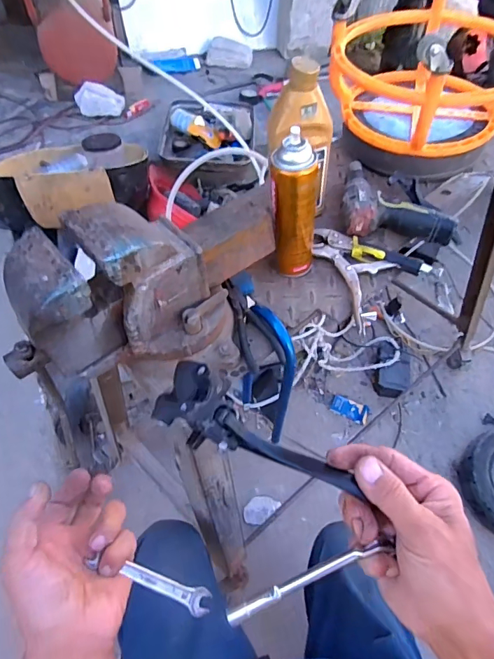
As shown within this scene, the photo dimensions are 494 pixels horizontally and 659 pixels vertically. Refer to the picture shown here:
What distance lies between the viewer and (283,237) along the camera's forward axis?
24.29 inches

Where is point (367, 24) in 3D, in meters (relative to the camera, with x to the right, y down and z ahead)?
(0.227, -0.569, 0.857)

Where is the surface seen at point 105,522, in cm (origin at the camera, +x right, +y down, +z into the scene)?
(-12.0, 16.5, 36.5)

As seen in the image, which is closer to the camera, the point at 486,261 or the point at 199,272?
the point at 199,272

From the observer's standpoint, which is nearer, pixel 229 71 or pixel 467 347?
pixel 467 347

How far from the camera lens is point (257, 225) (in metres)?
0.569

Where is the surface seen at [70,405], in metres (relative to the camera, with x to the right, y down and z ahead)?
(-0.454, 0.200, 1.126)

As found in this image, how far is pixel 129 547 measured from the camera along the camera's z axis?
36.4 centimetres

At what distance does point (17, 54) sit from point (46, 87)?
40.4cm

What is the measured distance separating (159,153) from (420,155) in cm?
81.2

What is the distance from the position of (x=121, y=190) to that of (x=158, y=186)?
0.451 ft

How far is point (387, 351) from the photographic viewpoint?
4.339 ft

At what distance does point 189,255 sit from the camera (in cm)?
49.9

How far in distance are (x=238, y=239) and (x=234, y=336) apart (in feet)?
0.416

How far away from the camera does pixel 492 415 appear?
1.249 meters

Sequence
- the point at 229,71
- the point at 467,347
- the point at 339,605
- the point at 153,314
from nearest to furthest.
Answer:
the point at 153,314, the point at 339,605, the point at 467,347, the point at 229,71

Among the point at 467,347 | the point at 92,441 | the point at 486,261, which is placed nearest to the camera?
the point at 486,261

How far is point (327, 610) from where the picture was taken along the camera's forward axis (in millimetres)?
601

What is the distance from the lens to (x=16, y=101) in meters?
1.478

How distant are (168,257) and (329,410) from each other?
91.5 centimetres

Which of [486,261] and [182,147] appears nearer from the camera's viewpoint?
[486,261]

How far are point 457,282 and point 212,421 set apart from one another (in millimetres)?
1430

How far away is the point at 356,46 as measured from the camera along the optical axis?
93.02 inches
